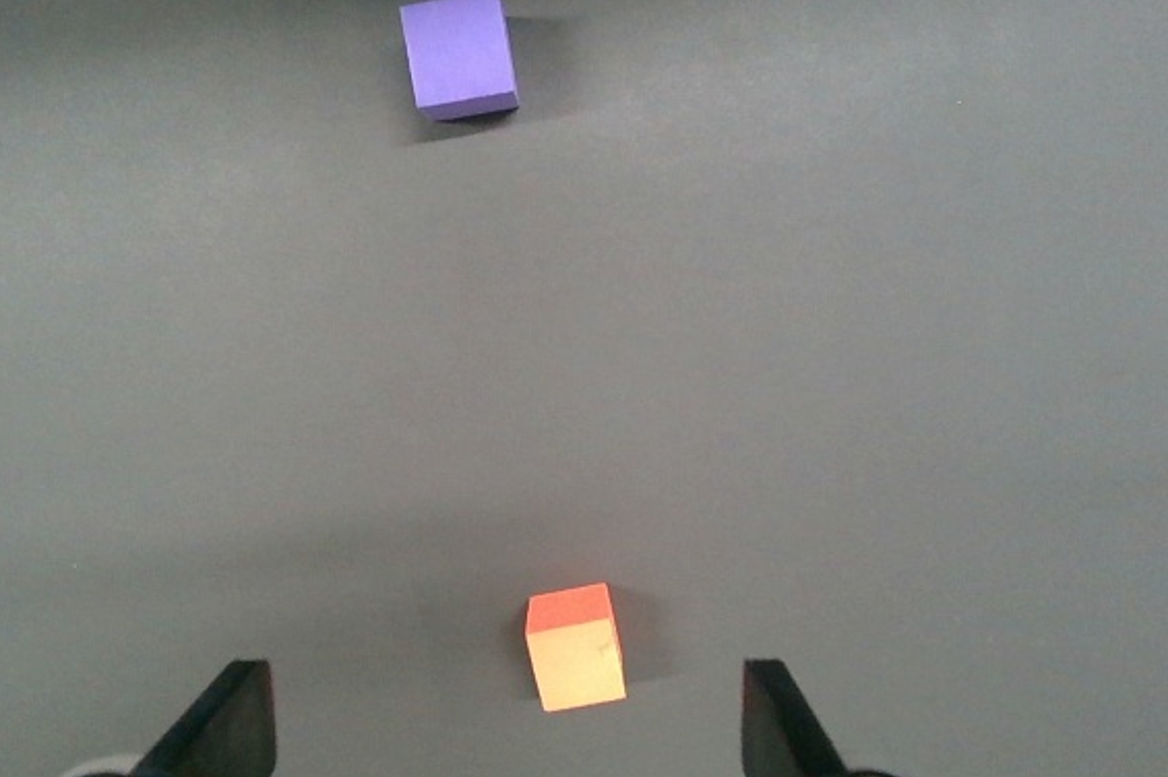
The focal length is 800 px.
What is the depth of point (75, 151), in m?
0.560
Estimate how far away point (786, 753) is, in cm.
11.9
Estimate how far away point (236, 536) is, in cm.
61.4
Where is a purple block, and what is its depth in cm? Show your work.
Pixel: (459, 52)
Edges: (411, 66), (508, 48)
Span in pixels = √((508 - 411)² + (66 - 48)²) = 99 px
Physical span ≈ 6.1 cm
Depth = focal length · physical span / span in pixels = 800 · 6.1 / 99 = 49.3 cm
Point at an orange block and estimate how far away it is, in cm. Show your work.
Pixel: (573, 645)
Edges: (563, 591), (584, 705)
Span in pixels = √((584 - 563)² + (705 - 591)²) = 116 px
Physical span ≈ 8.2 cm
Depth = focal length · physical span / span in pixels = 800 · 8.2 / 116 = 56.6 cm
